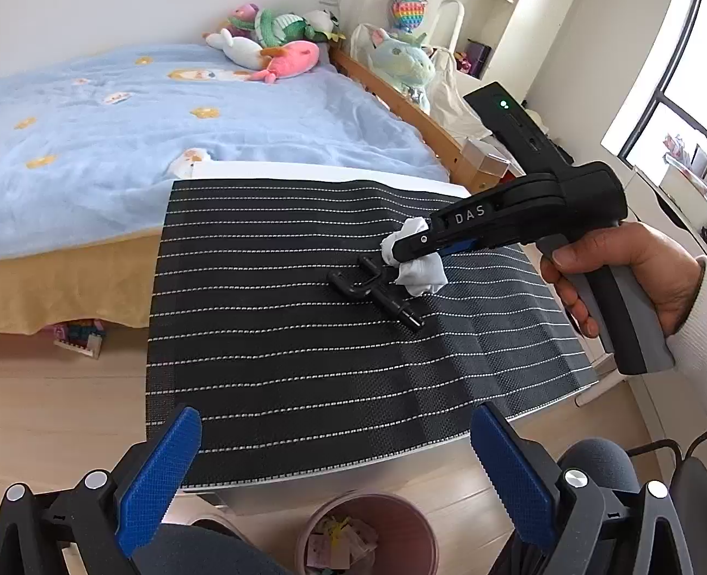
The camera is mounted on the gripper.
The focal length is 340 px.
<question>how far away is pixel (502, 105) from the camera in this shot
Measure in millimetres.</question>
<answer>178 millimetres</answer>
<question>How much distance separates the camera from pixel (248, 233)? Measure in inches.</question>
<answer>11.3 inches</answer>
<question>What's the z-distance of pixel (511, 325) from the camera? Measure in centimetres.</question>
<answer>30.8 centimetres</answer>
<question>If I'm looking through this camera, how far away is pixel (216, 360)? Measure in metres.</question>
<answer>0.201 metres</answer>
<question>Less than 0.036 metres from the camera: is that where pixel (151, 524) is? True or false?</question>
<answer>False</answer>
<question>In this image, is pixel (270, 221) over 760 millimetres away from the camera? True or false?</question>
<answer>False</answer>
